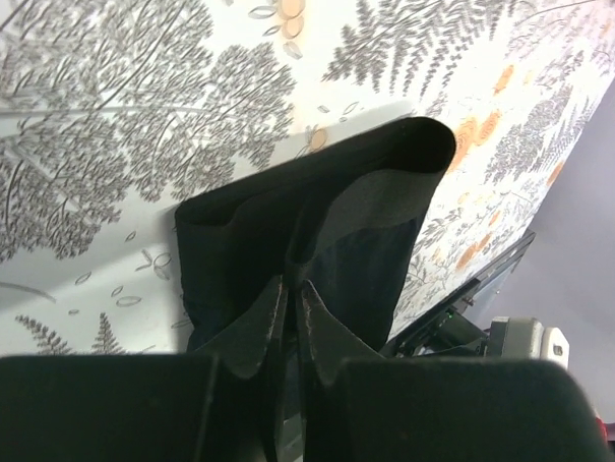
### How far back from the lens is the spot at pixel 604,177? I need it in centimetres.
58.4cm.

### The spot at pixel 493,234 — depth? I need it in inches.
20.1in.

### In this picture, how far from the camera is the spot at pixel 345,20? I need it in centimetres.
15.6cm.

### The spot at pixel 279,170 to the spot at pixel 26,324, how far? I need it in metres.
0.109m.

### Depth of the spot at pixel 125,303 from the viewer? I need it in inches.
6.1in.

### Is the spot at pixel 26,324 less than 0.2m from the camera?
Yes.

